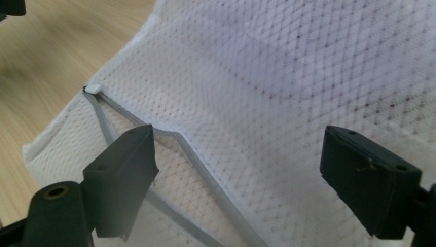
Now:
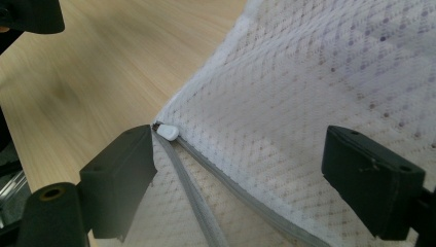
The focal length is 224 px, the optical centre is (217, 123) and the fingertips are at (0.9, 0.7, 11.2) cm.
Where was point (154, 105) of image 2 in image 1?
[87, 76]
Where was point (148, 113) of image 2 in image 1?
[82, 82]
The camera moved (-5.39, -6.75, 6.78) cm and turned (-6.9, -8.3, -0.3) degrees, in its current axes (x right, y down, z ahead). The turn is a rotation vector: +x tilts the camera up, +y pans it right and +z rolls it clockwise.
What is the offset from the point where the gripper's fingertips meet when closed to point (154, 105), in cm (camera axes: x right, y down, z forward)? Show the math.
In image 1: (87, 76)
Lens distortion: small
Without the rotation = (87, 76) rotated by (6.9, 8.3, 0.3) degrees = (124, 51)
Parallax in y = 51 − 105 = -54 px
Pixels from centre = 51 − 123 = -72 px
Depth = (focal length × move down − pixels from centre × move ahead) / parallax = (224 × (-6.75) − (-72) × 6.78) / (-54) = (-1512 − (-488.16)) / (-54) = -1023.84 / (-54) = 19.0 cm
Right of the camera = (x − centre x) × depth / focal length = (154 − 217) × 19.0 / 224 = -5.3 cm
Down from the camera = (y − centre y) × depth / focal length = (105 − 123) × 19.0 / 224 = -1.5 cm
Offset = (right, down, depth) − fingertips = (-5.3, -1.5, 19.0) − (0.9, 0.7, 11.2) = (-6.2, -2.2, 7.8) cm
Is that point where the fingertips would close? no
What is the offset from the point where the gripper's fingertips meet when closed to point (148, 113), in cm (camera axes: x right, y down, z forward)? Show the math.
In image 1: (82, 82)
Lens distortion: small
Without the rotation = (82, 82) rotated by (6.9, 8.3, 0.3) degrees = (120, 57)
Parallax in y = 57 − 113 = -56 px
Pixels from centre = 57 − 123 = -66 px
Depth = (focal length × move down − pixels from centre × move ahead) / parallax = (224 × (-6.75) − (-66) × 6.78) / (-56) = (-1512 − (-447.48)) / (-56) = -1064.52 / (-56) = 19.0 cm
Right of the camera = (x − centre x) × depth / focal length = (148 − 217) × 19.0 / 224 = -5.9 cm
Down from the camera = (y − centre y) × depth / focal length = (113 − 123) × 19.0 / 224 = -0.8 cm
Offset = (right, down, depth) − fingertips = (-5.9, -0.8, 19.0) − (0.9, 0.7, 11.2) = (-6.8, -1.5, 7.8) cm
Is that point where the fingertips would close? no
